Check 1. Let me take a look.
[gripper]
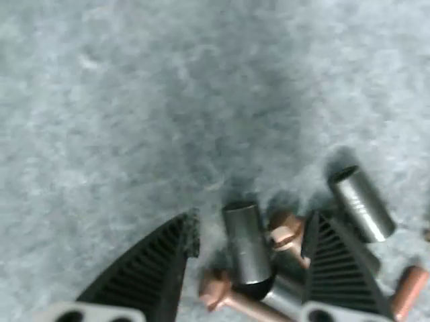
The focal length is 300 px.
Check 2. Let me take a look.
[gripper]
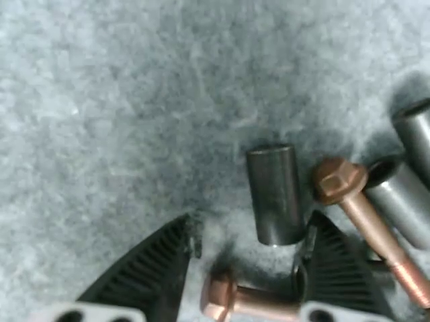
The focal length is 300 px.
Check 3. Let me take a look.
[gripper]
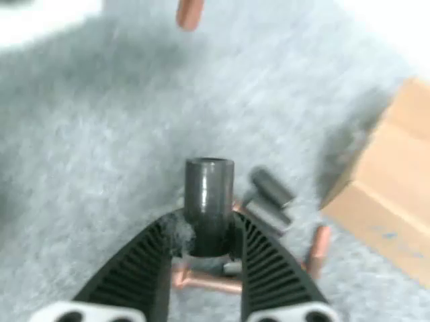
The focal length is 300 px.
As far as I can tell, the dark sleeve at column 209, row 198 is 113 mm from the camera.
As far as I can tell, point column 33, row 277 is 188 mm from the camera.
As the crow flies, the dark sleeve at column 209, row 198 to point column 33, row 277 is 147 mm.
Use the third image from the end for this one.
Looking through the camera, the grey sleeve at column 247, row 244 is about 134 mm away.
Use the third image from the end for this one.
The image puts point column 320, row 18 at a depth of 149 mm.
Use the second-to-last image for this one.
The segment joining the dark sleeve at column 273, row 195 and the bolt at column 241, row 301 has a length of 41 mm.
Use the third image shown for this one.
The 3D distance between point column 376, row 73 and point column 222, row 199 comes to 321 mm.
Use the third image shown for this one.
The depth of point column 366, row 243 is 235 mm.
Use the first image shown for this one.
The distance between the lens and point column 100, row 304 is 78 mm.
